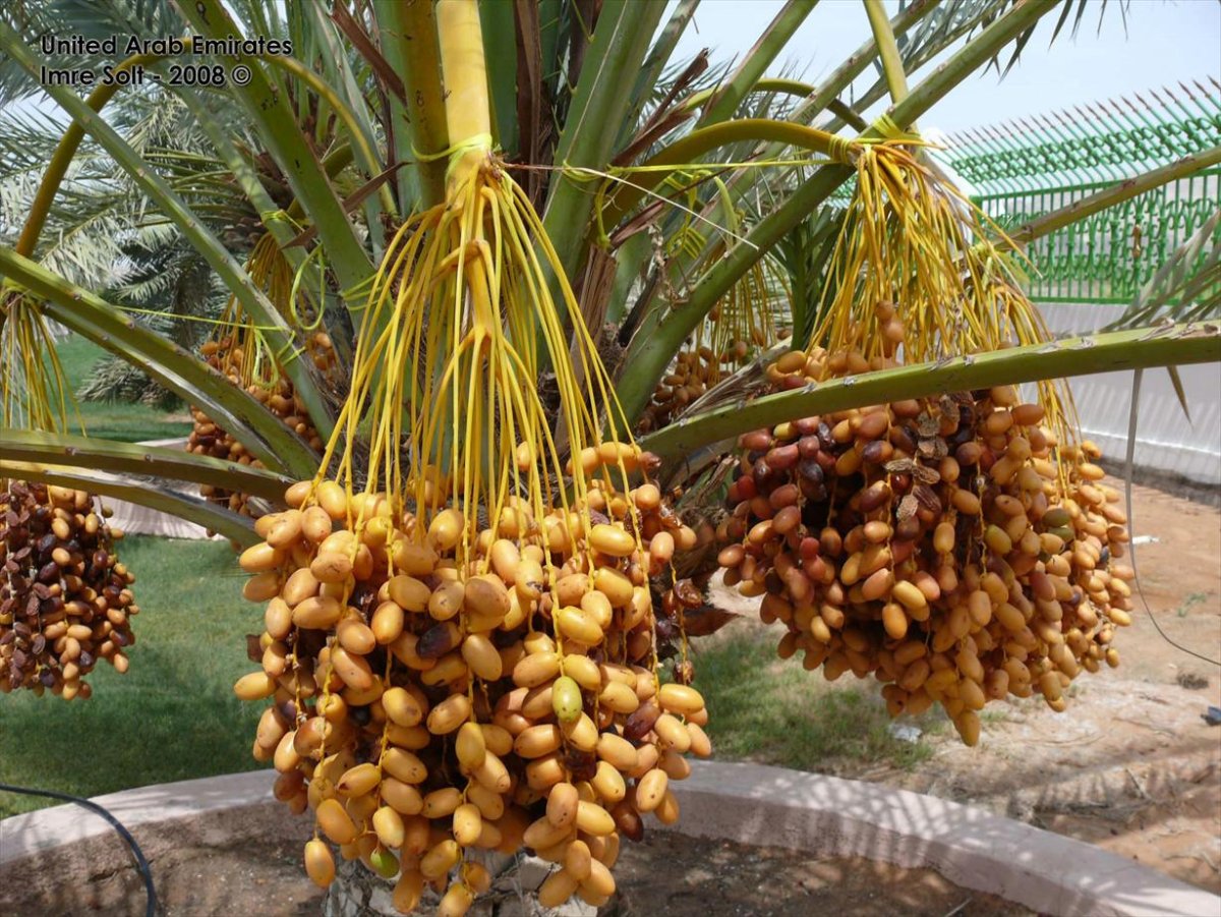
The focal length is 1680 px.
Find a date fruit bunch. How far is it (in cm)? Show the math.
Pixel: (930, 548)
Edge pixels: (737, 477), (1128, 617)
Span in the image = sqrt((1128 - 737)**2 + (617 - 477)**2) = 415 px
True span ~ 40.2 cm
Depth = focal length * true span / span in the image = 1680 * 40.2 / 415 = 162.7 cm
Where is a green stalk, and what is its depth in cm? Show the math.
Pixel: (707, 146)
Edge pixels: (602, 209), (824, 130)
Span in the image = sqrt((824 - 602)**2 + (209 - 130)**2) = 236 px
True span ~ 23.9 cm
Depth = focal length * true span / span in the image = 1680 * 23.9 / 236 = 170.1 cm
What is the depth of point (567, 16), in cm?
194.1
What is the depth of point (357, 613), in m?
1.327
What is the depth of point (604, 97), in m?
1.583
